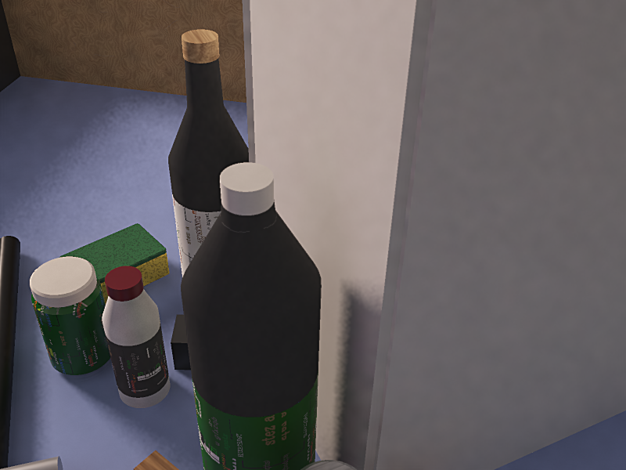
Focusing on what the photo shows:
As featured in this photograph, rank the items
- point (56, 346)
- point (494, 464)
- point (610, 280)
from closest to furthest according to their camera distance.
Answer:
point (610, 280) < point (494, 464) < point (56, 346)

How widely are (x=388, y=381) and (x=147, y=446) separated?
269 mm

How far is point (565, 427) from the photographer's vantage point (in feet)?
2.01

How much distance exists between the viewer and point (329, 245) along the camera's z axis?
1.510 feet

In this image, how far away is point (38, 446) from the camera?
0.61 metres

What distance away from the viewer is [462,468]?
0.57 meters

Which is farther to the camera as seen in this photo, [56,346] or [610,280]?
[56,346]

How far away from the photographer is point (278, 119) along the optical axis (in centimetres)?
48.9

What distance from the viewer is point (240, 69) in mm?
1095

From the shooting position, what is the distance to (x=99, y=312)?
645mm

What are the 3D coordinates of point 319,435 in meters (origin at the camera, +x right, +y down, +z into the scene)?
(0.006, 0.169, 0.588)

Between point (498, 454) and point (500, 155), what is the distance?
1.042ft

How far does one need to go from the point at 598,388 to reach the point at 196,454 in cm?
35.2

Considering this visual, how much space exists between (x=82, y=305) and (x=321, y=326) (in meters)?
0.24

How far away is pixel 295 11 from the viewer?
41.5 centimetres

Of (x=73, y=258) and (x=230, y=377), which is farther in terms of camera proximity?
(x=73, y=258)

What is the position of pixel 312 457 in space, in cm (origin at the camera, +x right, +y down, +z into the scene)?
(0.0, 16.9, 52.6)
